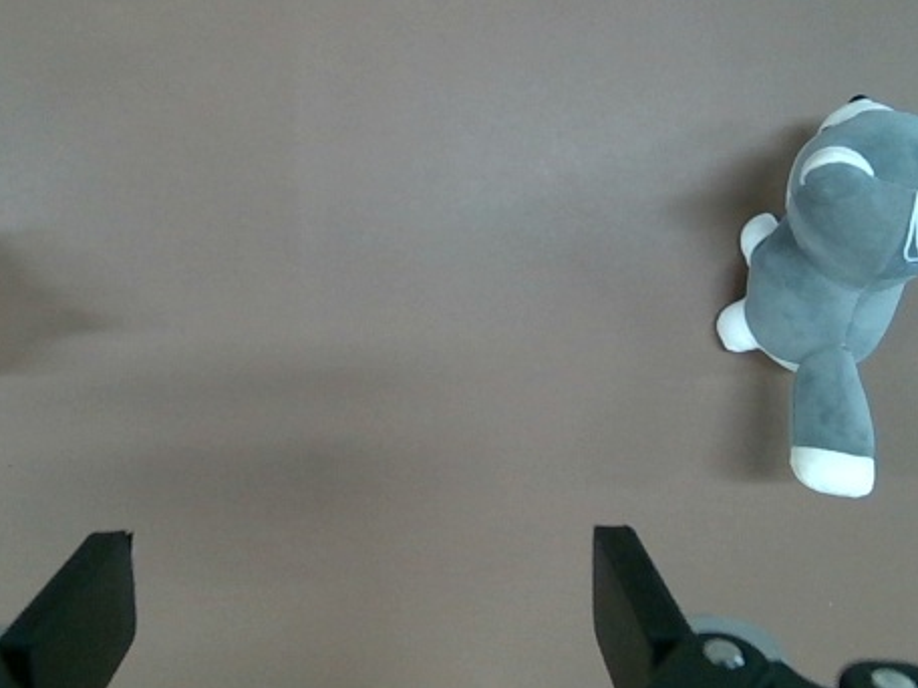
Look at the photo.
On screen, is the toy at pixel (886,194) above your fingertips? Yes.
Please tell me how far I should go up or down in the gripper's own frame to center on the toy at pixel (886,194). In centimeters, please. Up: 6.3 cm.
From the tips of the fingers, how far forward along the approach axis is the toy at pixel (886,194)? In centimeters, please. Approx. 32.2 cm.
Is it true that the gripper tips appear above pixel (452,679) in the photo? Yes.
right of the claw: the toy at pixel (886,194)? Yes.
